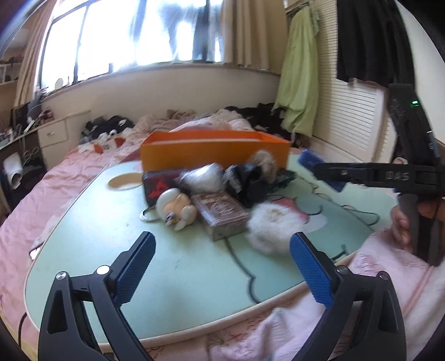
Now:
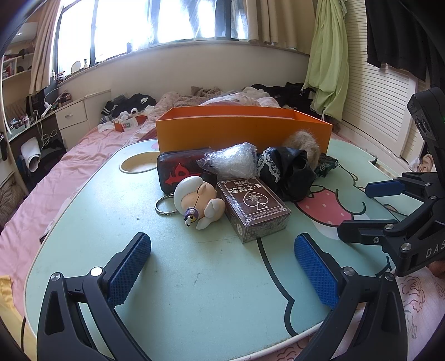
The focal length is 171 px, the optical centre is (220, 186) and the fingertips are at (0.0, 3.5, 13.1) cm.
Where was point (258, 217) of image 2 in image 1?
[223, 220]
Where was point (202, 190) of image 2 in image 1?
[179, 199]
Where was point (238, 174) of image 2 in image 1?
[207, 189]
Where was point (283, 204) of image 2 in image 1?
[245, 210]
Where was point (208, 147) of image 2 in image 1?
[183, 167]
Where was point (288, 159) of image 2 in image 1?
[245, 174]
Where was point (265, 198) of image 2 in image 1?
[230, 206]
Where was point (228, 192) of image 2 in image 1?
[199, 202]
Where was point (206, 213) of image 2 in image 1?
[183, 215]
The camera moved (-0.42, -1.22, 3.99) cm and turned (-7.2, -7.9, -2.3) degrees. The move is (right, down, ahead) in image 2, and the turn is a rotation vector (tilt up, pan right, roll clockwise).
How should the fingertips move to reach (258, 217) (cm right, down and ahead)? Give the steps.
Match in image 1: (223, 220)
Lens distortion: too large to triangulate
Depth by eye ≈ 11.7 cm
Right of the camera = (x − centre x) × depth ÷ focal length = (258 − 220) × 11.7 ÷ 171 = 2.6 cm
Down from the camera = (y − centre y) × depth ÷ focal length = (217 − 186) × 11.7 ÷ 171 = 2.1 cm
From the fingertips = (right, down, depth) − fingertips = (2.6, 2.1, 11.7) − (0.0, 3.5, 13.1) = (2.6, -1.4, -1.4) cm
Between the fingers? maybe
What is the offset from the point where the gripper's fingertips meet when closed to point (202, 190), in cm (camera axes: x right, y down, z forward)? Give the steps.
Match in image 1: (179, 199)
Lens distortion: small
Without the rotation = (179, 199) rotated by (7.2, 7.9, 2.3) degrees = (203, 176)
Parallax in y = 176 − 190 = -14 px
Pixels from centre = 176 − 186 = -10 px
Depth = (focal length × move down − pixels from centre × move ahead) ÷ parallax = (171 × (-1.22) − (-10) × 3.99) ÷ (-14) = (-208.62 − (-39.9)) ÷ (-14) = -168.72 ÷ (-14) = 12.1 cm
Right of the camera = (x − centre x) × depth ÷ focal length = (202 − 220) × 12.1 ÷ 171 = -1.3 cm
Down from the camera = (y − centre y) × depth ÷ focal length = (190 − 186) × 12.1 ÷ 171 = 0.3 cm
From the fingertips = (right, down, depth) − fingertips = (-1.3, 0.3, 12.1) − (0.0, 3.5, 13.1) = (-1.3, -3.2, -1.0) cm
Between the fingers? no
